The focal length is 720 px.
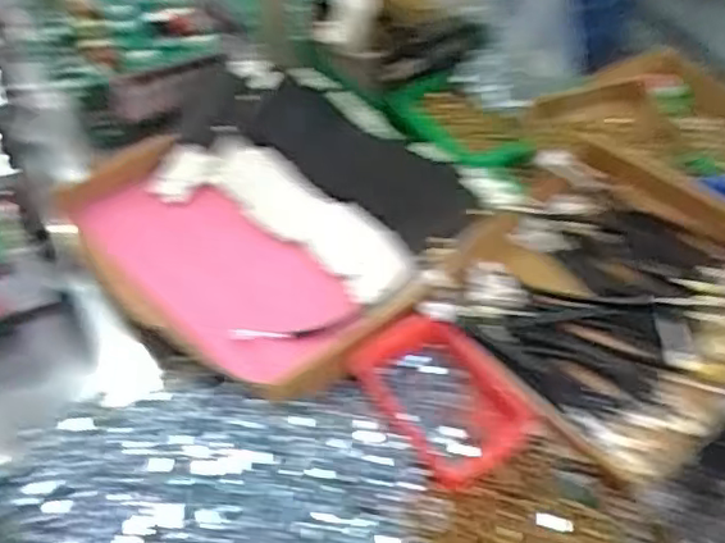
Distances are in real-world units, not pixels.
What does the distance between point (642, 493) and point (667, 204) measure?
11.76 inches

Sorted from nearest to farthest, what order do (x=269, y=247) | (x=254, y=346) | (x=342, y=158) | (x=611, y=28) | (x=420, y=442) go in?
(x=420, y=442), (x=254, y=346), (x=269, y=247), (x=342, y=158), (x=611, y=28)

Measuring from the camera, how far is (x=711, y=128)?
39.06 inches

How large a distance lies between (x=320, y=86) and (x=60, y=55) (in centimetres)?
36.9

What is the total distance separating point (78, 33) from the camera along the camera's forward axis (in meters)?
1.063

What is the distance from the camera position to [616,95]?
932 mm

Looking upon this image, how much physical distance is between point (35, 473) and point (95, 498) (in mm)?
81

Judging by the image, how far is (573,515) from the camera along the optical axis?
2.101 ft

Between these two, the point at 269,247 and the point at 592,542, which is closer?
the point at 592,542

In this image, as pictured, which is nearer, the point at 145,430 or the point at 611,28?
the point at 145,430

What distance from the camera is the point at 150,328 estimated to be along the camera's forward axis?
2.489 feet

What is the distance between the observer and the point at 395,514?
2.071ft

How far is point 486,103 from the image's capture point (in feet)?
3.424

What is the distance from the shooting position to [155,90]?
1.060m

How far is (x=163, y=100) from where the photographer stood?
106.0 cm

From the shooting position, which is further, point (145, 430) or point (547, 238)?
point (547, 238)

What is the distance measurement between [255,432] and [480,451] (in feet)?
0.668

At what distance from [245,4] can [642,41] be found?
70.6 centimetres

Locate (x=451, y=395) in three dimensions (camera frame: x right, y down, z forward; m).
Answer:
(0.088, 0.122, 0.712)

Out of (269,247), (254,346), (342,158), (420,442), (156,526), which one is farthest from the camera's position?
(342,158)

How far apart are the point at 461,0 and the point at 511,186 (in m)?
0.317

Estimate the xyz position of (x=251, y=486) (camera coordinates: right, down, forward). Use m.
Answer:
(-0.092, 0.179, 0.613)

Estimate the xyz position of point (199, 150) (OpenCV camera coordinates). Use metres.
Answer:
(-0.230, -0.171, 1.024)
